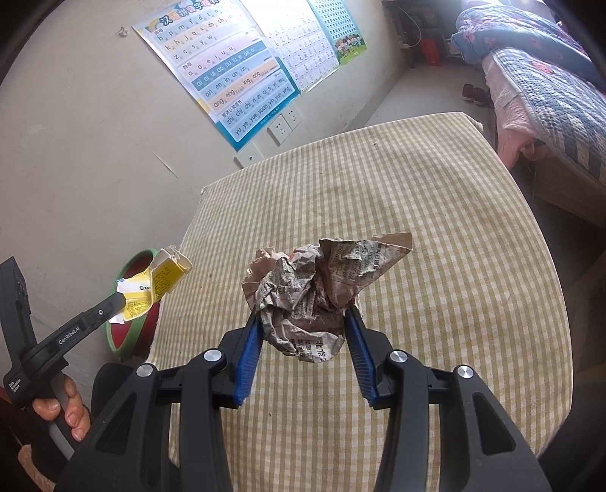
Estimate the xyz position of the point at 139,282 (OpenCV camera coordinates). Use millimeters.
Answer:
(-190, 32, 222)

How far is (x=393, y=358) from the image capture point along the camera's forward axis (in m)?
0.070

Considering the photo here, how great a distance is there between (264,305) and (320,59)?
114.8cm

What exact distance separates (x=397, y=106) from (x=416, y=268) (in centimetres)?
142.4

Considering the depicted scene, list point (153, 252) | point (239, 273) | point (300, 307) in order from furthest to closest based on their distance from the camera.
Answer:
point (153, 252) → point (239, 273) → point (300, 307)

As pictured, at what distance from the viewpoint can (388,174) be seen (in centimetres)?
27.1

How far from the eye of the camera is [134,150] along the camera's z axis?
1.452 ft

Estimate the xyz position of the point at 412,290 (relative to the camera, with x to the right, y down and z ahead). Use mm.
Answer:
(96, 31, 188)

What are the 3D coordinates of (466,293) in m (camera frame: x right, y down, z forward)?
(0.139, 0.033, 0.161)

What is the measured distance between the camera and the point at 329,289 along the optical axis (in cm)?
10.7

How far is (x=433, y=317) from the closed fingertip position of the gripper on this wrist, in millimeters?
114

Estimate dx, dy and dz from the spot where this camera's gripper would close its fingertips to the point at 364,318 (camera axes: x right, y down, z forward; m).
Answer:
(0.053, 0.019, 0.066)

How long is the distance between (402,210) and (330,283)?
0.170 m

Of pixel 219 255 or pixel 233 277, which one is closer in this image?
pixel 233 277

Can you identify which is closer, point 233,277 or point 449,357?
point 449,357

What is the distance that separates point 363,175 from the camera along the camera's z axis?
289 millimetres

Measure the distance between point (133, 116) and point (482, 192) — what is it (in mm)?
731

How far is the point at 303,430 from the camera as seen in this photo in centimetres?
16.2

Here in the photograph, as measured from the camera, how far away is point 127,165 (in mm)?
443

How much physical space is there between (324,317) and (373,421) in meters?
0.119

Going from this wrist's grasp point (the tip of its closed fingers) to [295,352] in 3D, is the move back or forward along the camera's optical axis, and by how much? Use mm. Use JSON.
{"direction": "back", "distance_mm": 28}

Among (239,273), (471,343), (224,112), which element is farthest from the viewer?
(224,112)

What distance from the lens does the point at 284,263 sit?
0.110 m

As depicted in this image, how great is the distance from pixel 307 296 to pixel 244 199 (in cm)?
31.7

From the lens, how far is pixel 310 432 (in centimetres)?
15.9

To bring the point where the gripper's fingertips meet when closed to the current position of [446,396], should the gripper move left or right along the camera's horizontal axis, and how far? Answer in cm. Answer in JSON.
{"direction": "right", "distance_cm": 4.8}

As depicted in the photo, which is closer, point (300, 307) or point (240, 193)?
point (300, 307)
